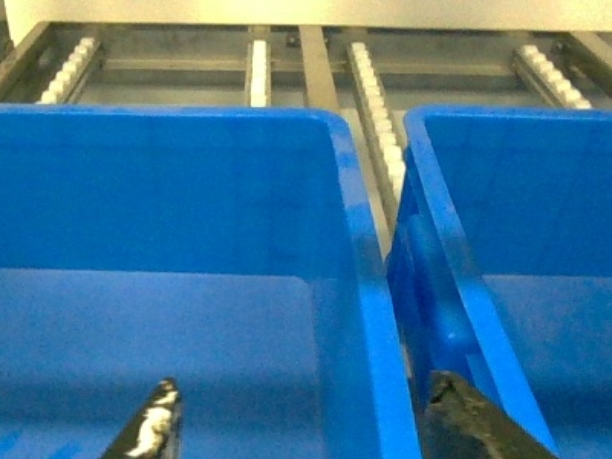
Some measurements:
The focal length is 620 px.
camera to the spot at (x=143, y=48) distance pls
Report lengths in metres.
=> Close to 1.060 m.
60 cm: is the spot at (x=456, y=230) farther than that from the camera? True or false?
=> False
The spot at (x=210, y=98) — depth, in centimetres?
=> Looks like 102.5 cm.
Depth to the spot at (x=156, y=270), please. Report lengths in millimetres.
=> Depth: 537 mm.
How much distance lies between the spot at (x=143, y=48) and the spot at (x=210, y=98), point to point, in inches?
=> Best guess: 6.2 in.
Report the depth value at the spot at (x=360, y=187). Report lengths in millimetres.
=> Roughly 394 mm.
